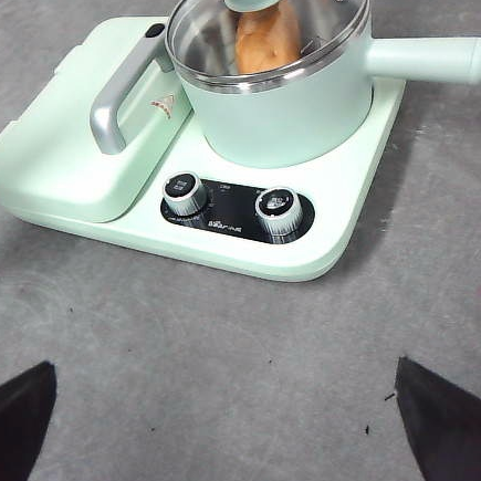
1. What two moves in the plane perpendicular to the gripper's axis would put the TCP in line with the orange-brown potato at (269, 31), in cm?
right: 3.3 cm; up: 9.5 cm
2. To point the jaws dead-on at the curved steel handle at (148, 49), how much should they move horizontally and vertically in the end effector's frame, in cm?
left: 6.7 cm; up: 8.3 cm
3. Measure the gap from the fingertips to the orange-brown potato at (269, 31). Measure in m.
0.329 m
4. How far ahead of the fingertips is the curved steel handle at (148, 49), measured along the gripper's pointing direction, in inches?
14.6 in
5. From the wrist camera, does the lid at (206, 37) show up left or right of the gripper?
left
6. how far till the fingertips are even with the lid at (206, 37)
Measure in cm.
35.0 cm
